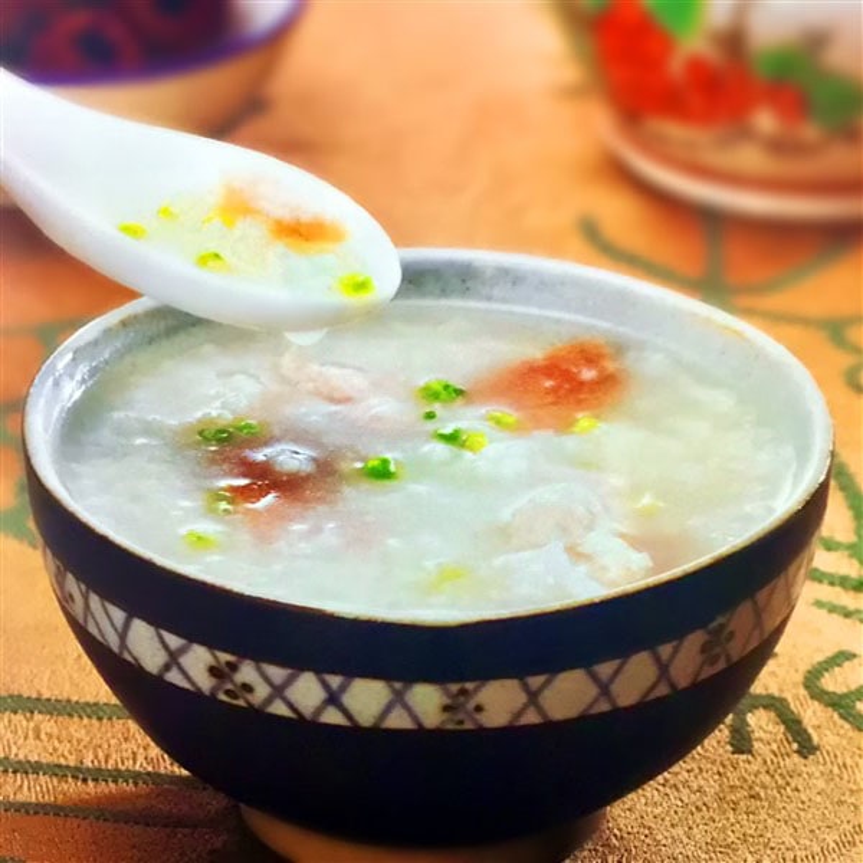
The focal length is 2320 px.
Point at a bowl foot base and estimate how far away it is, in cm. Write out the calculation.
Position in the image: (361, 852)
Edge pixels: (249, 829), (586, 840)
Size in the image = sqrt((586 - 249)^2 + (840 - 829)^2) = 337 px
True size: about 5.2 cm
Depth = focal length * true size / size in the image = 2320 * 5.2 / 337 = 35.8 cm
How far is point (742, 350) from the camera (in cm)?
39.2
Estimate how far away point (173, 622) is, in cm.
32.4
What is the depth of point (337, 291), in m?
0.38
